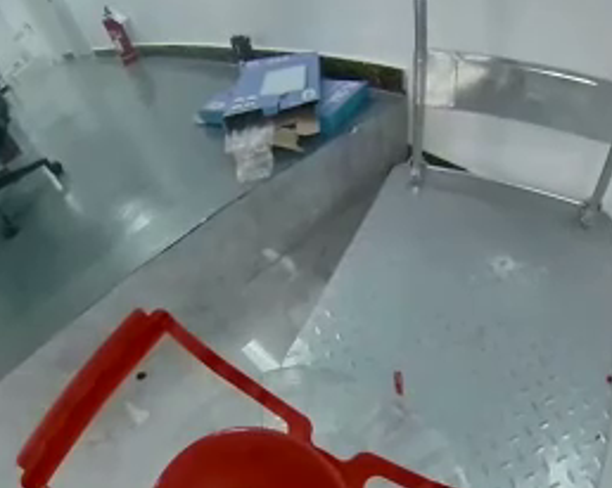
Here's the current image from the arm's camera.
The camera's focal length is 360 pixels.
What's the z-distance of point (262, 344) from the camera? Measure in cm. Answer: Approximately 92.6 cm.
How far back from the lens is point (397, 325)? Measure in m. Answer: Roughly 0.714 m.
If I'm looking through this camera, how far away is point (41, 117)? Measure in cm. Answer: About 219.1 cm.
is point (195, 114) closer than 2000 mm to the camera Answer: Yes.
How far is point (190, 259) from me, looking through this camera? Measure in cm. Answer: Its depth is about 90.8 cm.
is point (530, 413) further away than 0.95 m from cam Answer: No.
